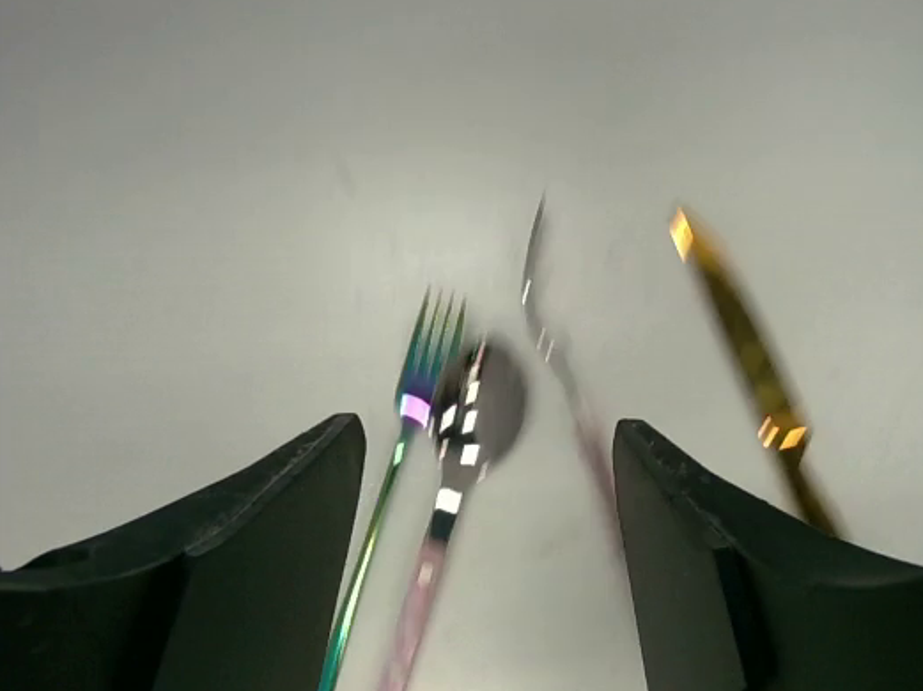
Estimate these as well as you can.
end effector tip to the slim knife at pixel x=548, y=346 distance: 19 cm
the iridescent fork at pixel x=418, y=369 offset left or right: 4 cm to the left
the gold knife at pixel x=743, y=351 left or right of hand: right
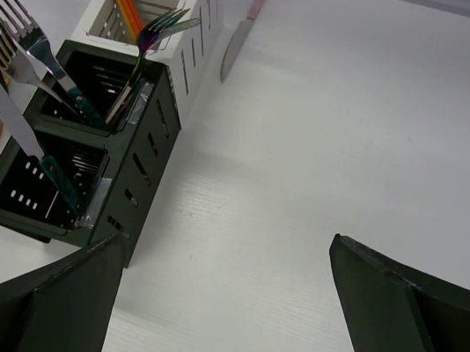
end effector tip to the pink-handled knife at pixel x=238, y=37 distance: 43 cm
